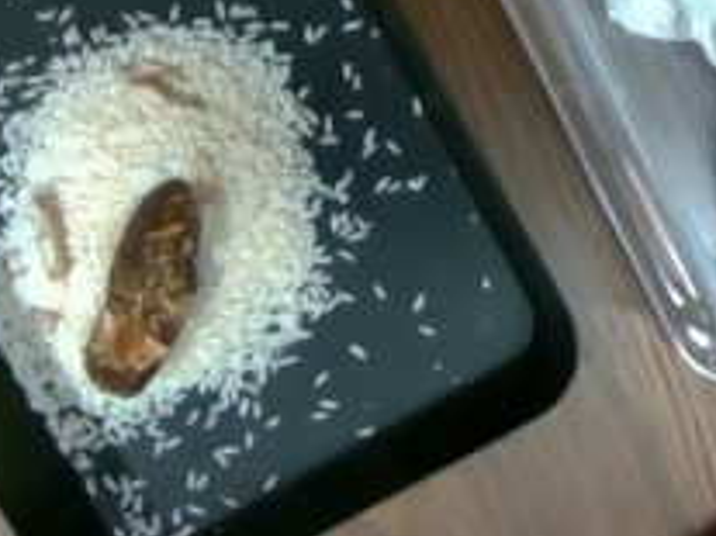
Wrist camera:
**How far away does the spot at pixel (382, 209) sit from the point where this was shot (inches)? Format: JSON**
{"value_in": 15.1}

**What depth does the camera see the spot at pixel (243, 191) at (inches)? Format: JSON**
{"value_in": 15.0}

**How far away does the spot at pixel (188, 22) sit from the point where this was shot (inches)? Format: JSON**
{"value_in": 14.8}

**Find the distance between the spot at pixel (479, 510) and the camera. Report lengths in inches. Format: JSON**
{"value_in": 15.8}

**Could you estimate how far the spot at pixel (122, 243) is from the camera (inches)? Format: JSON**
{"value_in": 14.8}

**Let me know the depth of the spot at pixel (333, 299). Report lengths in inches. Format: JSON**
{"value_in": 15.3}

